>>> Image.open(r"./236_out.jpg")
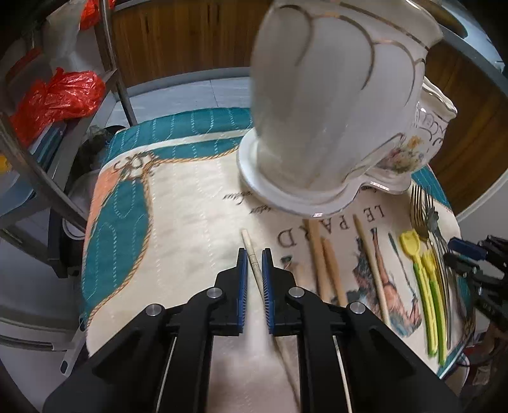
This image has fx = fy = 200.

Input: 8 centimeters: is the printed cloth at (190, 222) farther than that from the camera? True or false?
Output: true
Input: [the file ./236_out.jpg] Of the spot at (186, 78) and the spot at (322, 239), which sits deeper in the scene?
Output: spot at (186, 78)
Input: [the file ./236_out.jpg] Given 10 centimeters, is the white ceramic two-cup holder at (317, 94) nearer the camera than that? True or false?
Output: true
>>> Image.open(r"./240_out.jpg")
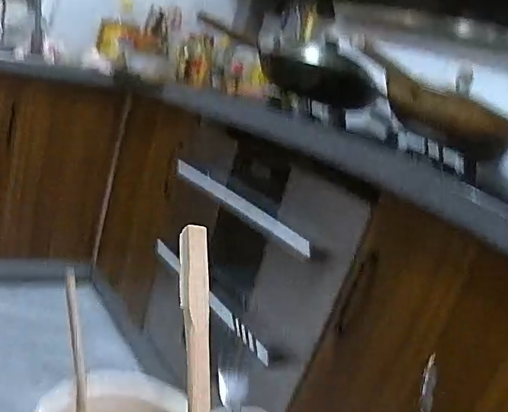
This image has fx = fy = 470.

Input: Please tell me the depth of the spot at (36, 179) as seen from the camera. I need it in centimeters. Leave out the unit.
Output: 142.6
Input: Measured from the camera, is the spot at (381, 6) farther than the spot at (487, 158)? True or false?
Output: true
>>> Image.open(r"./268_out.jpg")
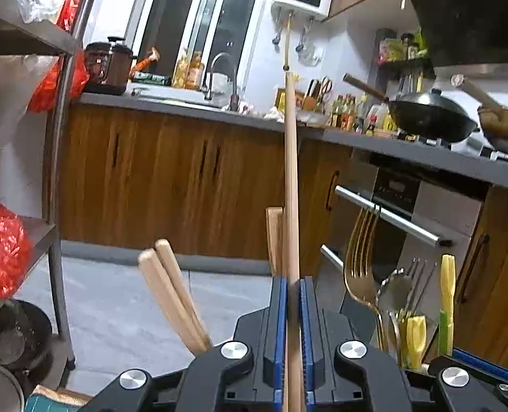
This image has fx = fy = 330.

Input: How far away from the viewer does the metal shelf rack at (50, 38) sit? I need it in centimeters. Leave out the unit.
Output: 45.2
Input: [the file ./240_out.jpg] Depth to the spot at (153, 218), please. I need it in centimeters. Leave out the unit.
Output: 129.4
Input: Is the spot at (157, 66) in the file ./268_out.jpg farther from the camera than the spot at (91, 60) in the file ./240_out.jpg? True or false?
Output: true
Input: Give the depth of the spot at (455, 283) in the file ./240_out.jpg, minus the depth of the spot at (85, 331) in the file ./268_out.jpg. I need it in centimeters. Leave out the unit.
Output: -40.8
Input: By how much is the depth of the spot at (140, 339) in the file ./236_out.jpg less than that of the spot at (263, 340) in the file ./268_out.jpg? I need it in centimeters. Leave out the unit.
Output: 3.9
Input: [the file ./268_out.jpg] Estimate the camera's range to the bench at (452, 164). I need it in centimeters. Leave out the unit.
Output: 57.9
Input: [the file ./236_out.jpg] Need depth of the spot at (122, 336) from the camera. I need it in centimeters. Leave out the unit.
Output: 4.6
